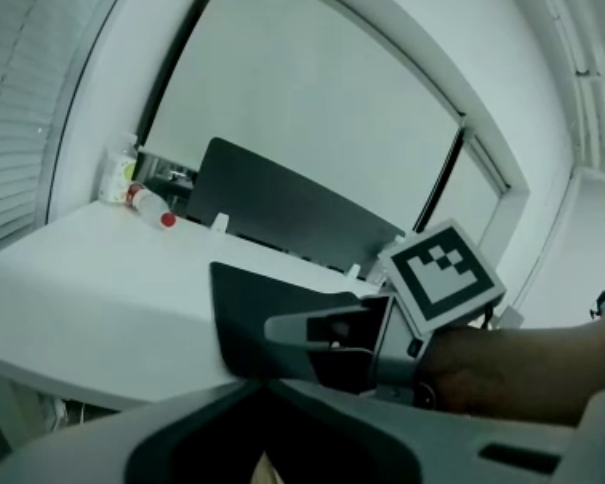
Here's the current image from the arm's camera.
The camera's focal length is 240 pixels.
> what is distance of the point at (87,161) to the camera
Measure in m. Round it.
0.39 m
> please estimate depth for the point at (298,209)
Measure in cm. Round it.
76 cm
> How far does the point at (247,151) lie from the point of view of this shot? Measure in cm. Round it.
64 cm
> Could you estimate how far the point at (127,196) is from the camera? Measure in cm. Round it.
51 cm
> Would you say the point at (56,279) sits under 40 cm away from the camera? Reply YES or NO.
YES
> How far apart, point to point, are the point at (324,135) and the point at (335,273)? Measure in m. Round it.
0.52 m
